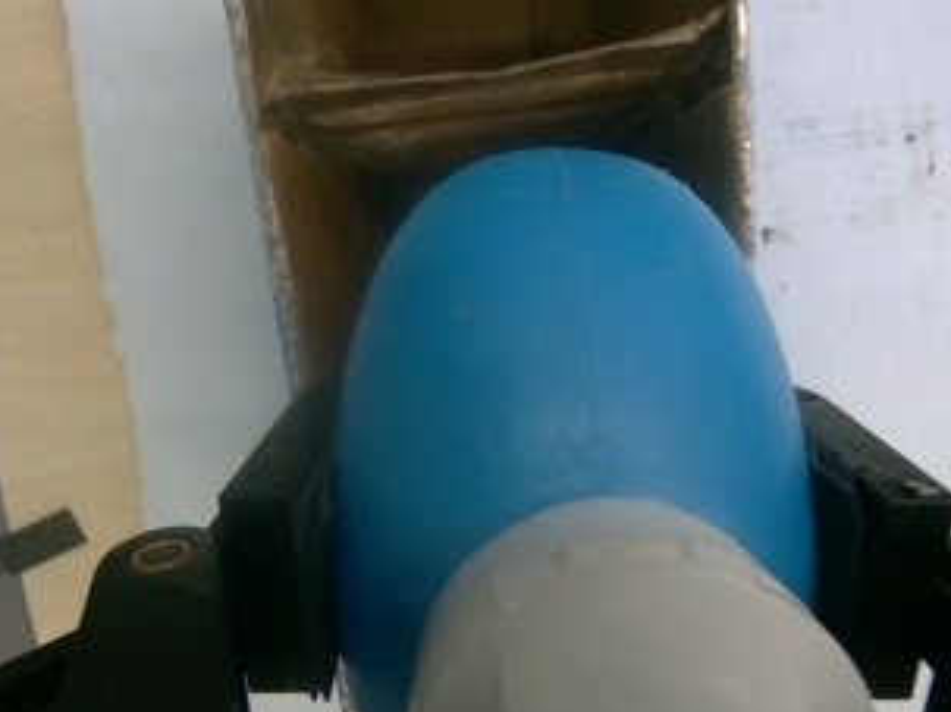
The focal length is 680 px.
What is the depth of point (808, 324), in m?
0.317
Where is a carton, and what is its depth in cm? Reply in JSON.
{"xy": [397, 86], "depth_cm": 15.2}
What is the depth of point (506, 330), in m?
0.077
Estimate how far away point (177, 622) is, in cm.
6.0
